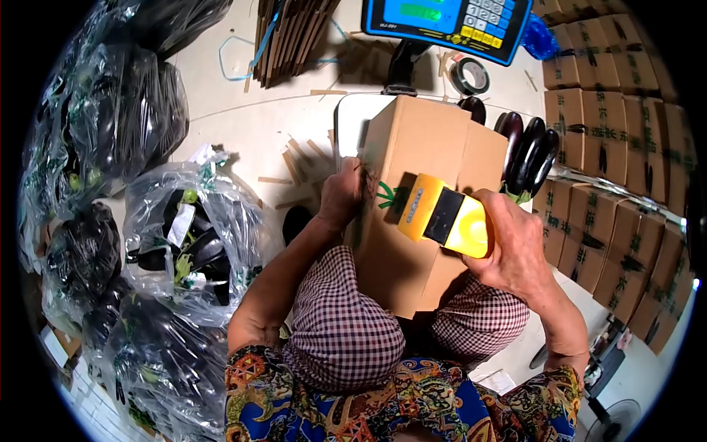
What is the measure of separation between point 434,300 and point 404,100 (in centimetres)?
29.2

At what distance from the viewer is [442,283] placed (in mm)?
321

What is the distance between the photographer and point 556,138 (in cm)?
47.9

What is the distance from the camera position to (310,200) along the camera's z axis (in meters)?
0.565

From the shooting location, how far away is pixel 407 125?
0.244 m

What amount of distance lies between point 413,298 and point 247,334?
0.755 feet

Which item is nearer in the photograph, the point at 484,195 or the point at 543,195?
the point at 484,195

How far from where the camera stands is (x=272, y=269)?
0.313 m

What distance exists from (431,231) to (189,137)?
2.094ft

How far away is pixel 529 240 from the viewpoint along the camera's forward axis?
0.589 ft

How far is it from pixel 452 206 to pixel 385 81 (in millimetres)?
438

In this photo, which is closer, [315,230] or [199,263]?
[315,230]

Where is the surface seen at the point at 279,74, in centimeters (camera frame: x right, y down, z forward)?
(-19.2, -35.5, 42.7)

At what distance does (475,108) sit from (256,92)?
1.862 ft

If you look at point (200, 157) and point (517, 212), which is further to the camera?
point (200, 157)

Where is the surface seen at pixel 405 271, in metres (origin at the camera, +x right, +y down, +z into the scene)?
(0.059, 0.062, 0.285)

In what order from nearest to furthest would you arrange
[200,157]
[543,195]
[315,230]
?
1. [315,230]
2. [200,157]
3. [543,195]

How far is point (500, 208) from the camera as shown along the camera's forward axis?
0.620ft

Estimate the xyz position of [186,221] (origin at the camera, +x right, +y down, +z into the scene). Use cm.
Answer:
(-43.6, -0.4, 44.5)

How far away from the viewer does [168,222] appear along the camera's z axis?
44.9 cm

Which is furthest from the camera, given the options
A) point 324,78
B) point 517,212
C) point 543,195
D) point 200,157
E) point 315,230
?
point 543,195

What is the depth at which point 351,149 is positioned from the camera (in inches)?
17.85

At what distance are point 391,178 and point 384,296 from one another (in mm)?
158
